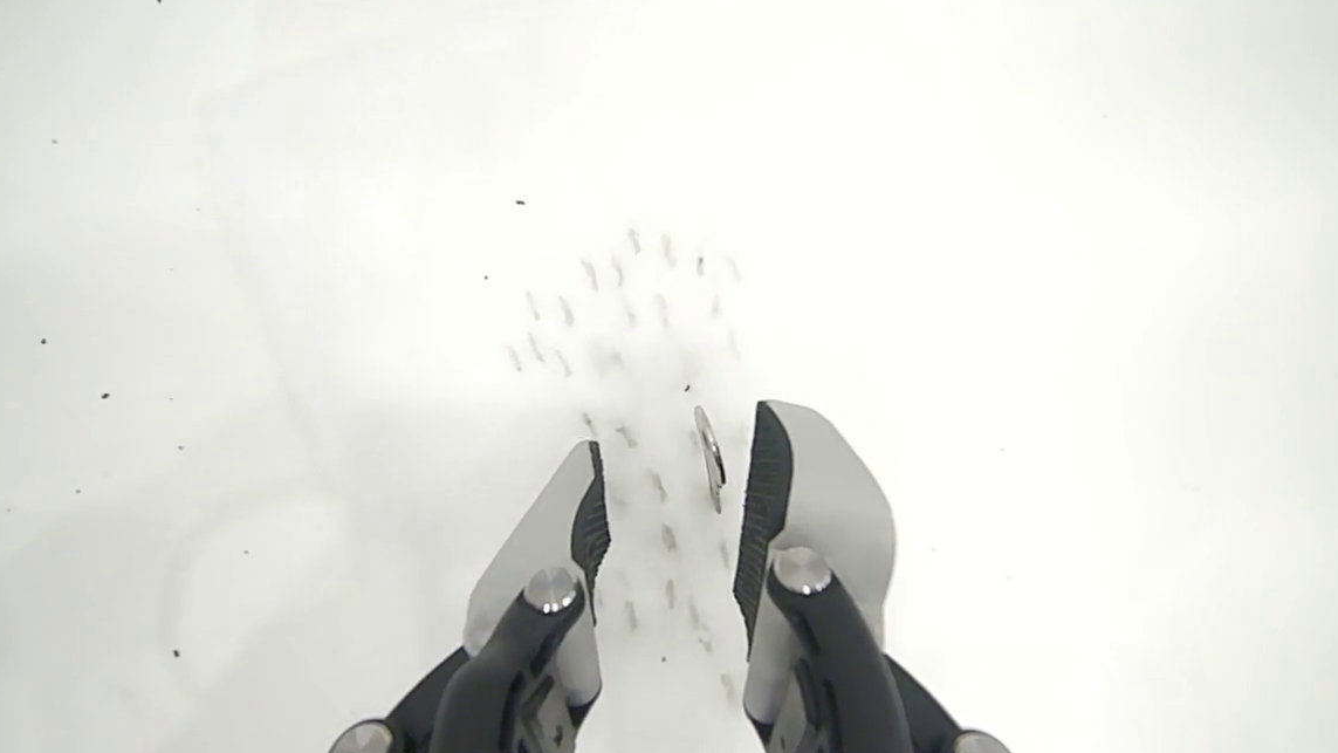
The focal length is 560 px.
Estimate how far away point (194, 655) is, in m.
0.139
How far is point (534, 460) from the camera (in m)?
0.144
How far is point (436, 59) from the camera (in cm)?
13.7
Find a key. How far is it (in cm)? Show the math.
Pixel: (712, 461)
Edge pixels: (701, 407), (720, 497)
Size in pixels = √((720 − 701)² + (497 − 407)²) = 92 px
Real size ≈ 2.4 cm
Depth = focal length × real size ÷ size in pixels = 560 × 2.4 ÷ 92 = 14.6 cm
